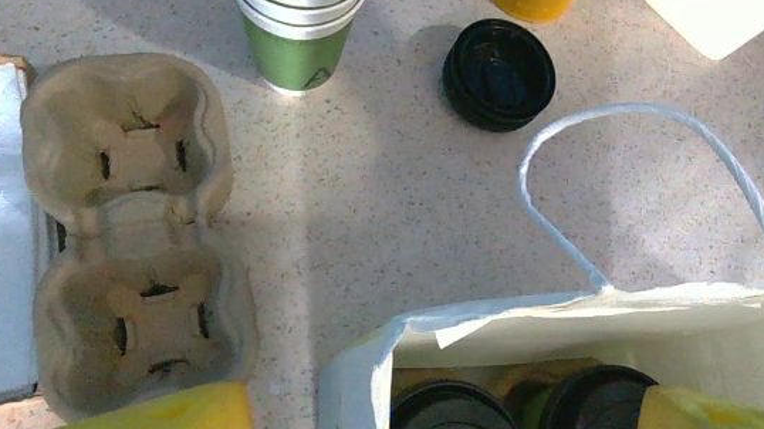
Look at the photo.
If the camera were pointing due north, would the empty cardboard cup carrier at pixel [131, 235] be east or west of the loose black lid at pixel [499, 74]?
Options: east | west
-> west
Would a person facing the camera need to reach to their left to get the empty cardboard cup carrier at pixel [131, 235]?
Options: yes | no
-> no
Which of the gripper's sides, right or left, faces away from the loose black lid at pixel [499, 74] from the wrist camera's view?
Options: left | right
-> left
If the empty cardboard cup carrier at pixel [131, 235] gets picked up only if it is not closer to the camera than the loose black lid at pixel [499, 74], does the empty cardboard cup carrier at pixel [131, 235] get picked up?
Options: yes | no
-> no
